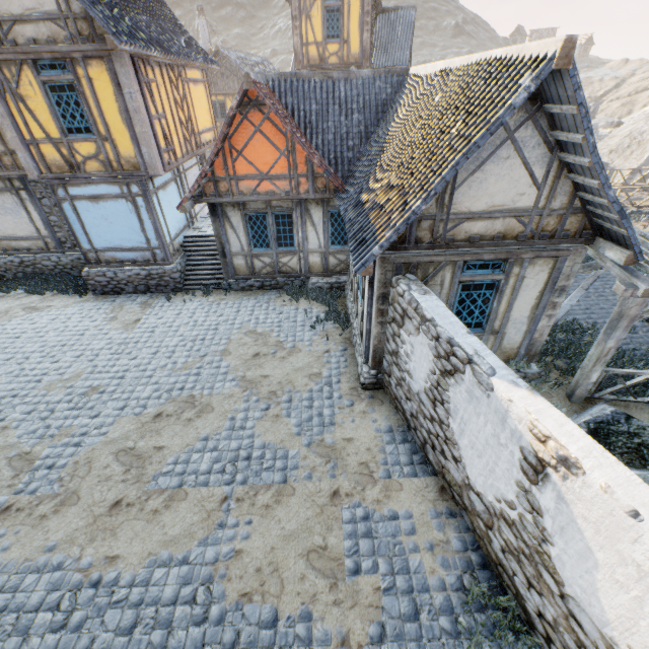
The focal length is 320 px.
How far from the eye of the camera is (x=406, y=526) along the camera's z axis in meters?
5.50

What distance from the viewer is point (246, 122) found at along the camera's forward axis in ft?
28.6

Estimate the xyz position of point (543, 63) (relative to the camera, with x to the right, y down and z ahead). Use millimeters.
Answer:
(2773, -3313, 4117)

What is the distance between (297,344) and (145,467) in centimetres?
471

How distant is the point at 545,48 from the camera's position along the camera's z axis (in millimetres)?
4227

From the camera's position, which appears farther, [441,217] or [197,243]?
[197,243]

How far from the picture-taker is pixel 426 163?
5.58m

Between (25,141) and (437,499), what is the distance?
14.2 meters

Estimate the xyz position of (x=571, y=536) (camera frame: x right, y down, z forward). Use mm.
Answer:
(2631, 2263, 3457)

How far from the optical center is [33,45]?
8211 millimetres

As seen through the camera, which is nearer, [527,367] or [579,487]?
[579,487]

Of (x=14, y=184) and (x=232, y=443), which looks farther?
(x=14, y=184)

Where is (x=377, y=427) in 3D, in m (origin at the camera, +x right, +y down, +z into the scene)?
(1.17, 2.26, 7.12)

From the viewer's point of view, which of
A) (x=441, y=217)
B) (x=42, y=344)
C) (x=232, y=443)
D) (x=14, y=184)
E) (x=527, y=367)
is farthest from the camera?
(x=14, y=184)

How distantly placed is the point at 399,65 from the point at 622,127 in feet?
120

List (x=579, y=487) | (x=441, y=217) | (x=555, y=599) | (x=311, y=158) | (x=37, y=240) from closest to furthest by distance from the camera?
(x=579, y=487) → (x=555, y=599) → (x=441, y=217) → (x=311, y=158) → (x=37, y=240)

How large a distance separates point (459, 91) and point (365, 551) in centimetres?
812

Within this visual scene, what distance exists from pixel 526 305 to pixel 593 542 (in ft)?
16.0

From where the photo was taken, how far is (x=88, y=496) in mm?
6082

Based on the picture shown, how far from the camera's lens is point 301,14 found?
660 inches

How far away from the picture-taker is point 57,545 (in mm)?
5434

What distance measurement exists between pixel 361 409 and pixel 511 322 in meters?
3.89

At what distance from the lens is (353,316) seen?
992 cm
